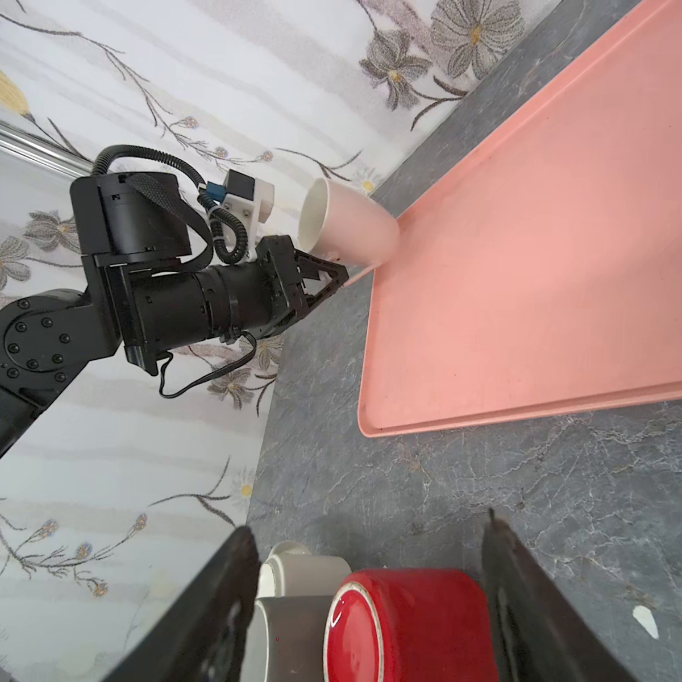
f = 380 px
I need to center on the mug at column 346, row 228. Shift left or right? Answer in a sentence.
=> Pretty sure it's left.
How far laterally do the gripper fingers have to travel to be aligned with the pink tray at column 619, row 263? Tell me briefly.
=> Should be 163 millimetres right.
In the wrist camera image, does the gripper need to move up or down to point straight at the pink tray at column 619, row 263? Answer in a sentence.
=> Go up to aim at the pink tray at column 619, row 263.
